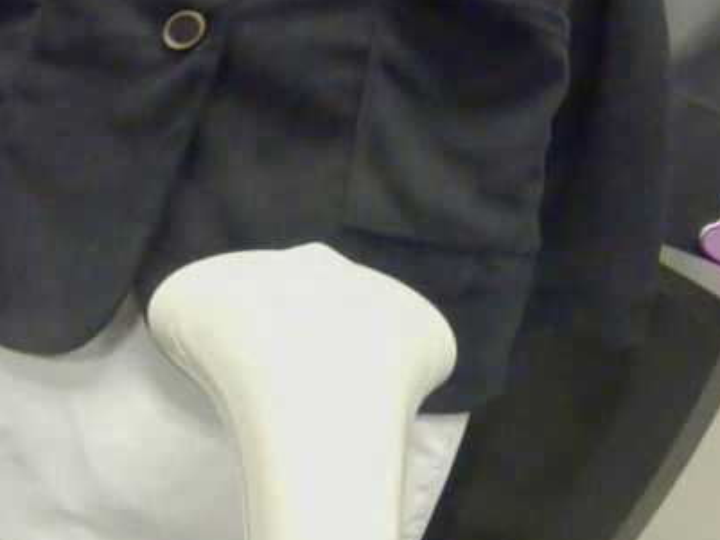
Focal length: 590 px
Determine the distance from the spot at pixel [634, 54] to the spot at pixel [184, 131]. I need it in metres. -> approx. 0.247 metres
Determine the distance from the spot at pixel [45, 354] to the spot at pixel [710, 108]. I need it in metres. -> approx. 0.818 metres
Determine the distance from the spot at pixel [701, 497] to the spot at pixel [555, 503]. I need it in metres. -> approx. 0.104 metres
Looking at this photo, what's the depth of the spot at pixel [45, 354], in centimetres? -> approx. 23.2 centimetres
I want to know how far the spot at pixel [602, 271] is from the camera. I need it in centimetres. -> approx. 29.7 centimetres
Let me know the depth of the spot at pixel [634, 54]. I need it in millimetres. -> approx. 294 millimetres
